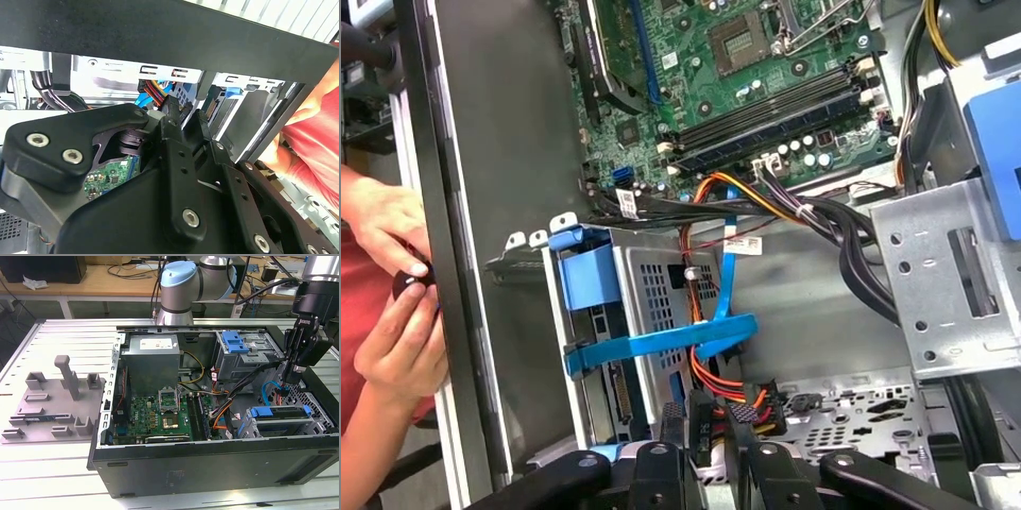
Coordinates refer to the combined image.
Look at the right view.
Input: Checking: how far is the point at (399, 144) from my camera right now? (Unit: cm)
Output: Approx. 54.3 cm
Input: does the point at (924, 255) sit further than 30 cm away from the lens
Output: No
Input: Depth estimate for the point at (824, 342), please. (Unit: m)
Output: Approx. 0.312 m
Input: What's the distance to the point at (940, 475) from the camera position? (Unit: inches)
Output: Approx. 5.2 in
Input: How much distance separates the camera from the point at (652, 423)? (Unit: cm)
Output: Approx. 20.3 cm
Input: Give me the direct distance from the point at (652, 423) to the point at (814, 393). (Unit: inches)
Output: Approx. 6.0 in
